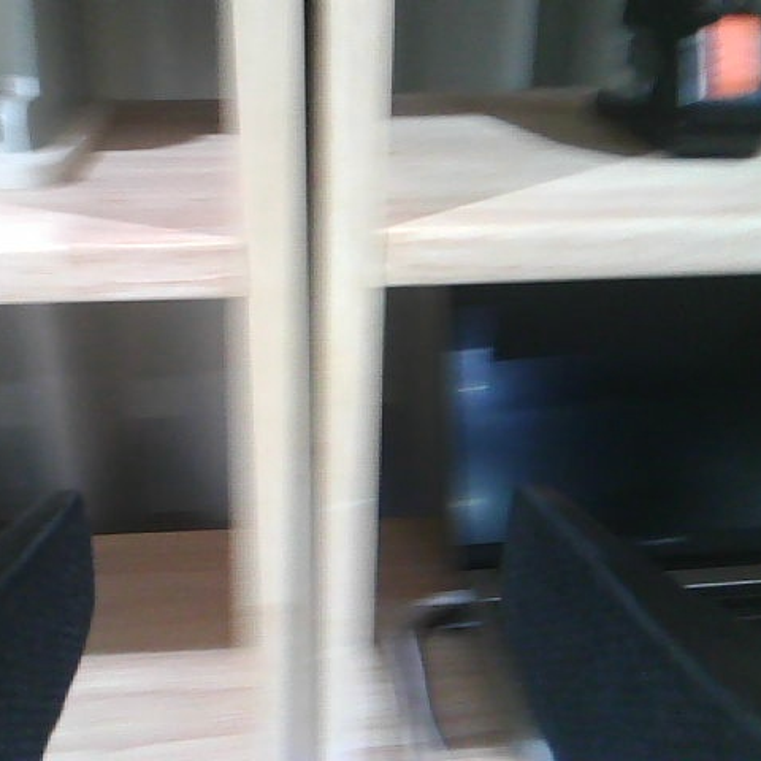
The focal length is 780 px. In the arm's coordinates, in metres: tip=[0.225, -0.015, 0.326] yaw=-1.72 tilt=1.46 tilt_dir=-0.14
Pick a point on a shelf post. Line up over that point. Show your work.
Shelf post: at (305, 316)
Going straight down, the gripper lands at: (298, 618)
Error right in the picture ≈ 0.005 m
Error up in the picture ≈ 0.144 m
Picture right, in the arm's axes = (cos(yaw), sin(yaw)) = (cos(-1.72), sin(-1.72)) = (-0.149, -0.989)
Picture up, in the arm's axes = (-sin(yaw), cos(yaw)) = (0.989, -0.149)
Move = error right × picture right + error up × picture up = 0.005 × (-0.149, -0.989) + 0.144 × (0.989, -0.149) = (0.142, -0.026) m
Goal = tip + move = (0.225, -0.015) + (0.142, -0.026) = (0.367, -0.041) m
Length of the move = √(0.142² + (-0.026)²) = 0.144 m
Lined up to begin with (within 0.02 m)? 0.144 ≥ 0.02, so no
